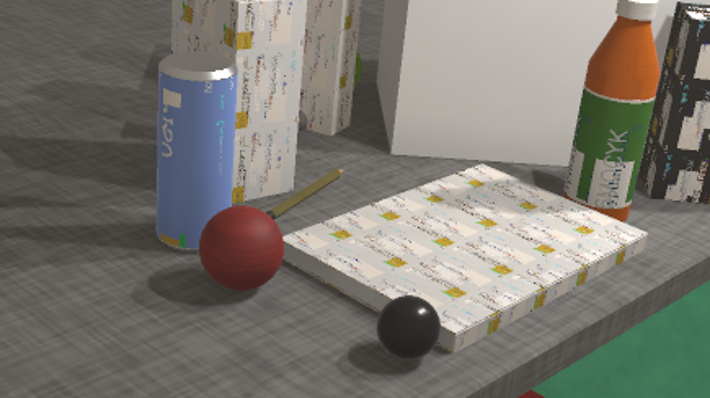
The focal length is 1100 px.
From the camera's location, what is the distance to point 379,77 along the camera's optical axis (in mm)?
1141

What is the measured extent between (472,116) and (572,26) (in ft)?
0.38

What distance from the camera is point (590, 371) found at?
199.6 centimetres

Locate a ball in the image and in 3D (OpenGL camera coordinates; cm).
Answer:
[240,248], at (-7.3, -3.2, -70.9)

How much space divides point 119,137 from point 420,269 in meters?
0.34

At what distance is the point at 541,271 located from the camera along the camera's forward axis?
0.78 meters

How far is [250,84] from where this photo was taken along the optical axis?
32.65 inches

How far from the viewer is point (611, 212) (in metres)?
0.89

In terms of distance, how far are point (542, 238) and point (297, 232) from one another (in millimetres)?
184

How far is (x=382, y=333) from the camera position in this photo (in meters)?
0.67

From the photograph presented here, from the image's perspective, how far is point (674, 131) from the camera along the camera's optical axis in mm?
926

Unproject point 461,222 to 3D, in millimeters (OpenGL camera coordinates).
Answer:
(81, -18, -837)

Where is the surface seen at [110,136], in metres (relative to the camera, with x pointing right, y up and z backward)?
(-0.213, 0.055, -0.966)

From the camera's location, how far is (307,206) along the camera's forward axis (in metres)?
0.87

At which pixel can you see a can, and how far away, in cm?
[195,144], 74.7 cm

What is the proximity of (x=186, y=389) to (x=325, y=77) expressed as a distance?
42.8 cm

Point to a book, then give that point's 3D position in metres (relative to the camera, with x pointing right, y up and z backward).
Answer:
(465, 250), at (0.080, -0.037, -0.795)
